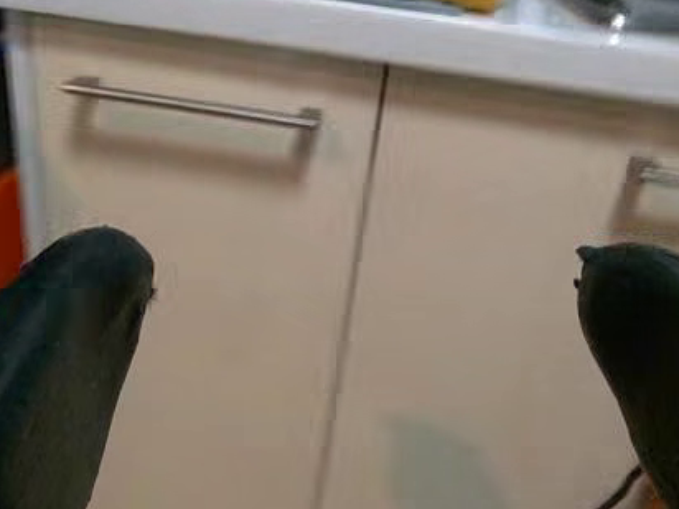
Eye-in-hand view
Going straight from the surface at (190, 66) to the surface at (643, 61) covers 0.338 m.
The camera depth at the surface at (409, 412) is 0.659 m.
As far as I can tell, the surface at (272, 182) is 0.556 m from the camera.
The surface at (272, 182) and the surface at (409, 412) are 0.268 m apart.
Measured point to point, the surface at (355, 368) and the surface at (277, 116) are 0.258 m apart.
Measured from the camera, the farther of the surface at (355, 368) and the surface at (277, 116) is the surface at (355, 368).
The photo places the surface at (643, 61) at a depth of 0.466 m.
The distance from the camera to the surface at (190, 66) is 0.514 m.
